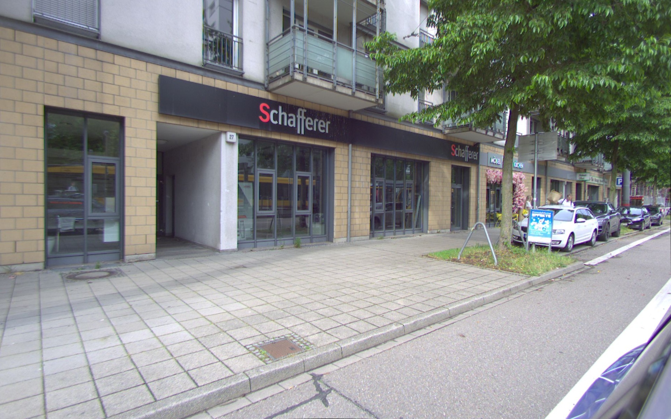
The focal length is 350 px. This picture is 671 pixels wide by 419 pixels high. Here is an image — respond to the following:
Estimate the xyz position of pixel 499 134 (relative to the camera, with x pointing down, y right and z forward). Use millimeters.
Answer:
(-3065, 7569, 15617)

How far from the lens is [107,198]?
28.0ft

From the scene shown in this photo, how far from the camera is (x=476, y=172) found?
55.5 feet

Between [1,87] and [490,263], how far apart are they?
10.2m

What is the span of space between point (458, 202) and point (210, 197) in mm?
13259

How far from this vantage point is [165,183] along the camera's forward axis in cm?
1247

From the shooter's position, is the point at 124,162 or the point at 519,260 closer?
the point at 124,162

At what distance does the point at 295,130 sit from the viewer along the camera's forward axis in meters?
9.82

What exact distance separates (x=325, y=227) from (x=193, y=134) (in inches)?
190

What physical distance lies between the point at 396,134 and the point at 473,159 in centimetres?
585

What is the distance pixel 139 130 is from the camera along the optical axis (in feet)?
24.4

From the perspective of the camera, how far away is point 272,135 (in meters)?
9.53

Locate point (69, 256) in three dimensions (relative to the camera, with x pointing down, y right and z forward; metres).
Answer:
(0.99, -5.29, 7.01)

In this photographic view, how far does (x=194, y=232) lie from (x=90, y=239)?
2.53 meters

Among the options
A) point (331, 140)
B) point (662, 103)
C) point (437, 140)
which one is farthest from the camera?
point (662, 103)

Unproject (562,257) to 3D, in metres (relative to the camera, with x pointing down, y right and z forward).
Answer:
(1.29, 5.92, 8.89)

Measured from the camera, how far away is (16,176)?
619cm

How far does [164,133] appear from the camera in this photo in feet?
30.3

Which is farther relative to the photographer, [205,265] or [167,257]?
[167,257]

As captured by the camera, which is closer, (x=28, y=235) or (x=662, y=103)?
(x=28, y=235)

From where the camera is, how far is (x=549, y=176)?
23.1 metres

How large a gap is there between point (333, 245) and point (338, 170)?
2.39 meters

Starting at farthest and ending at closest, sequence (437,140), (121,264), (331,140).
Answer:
1. (437,140)
2. (331,140)
3. (121,264)
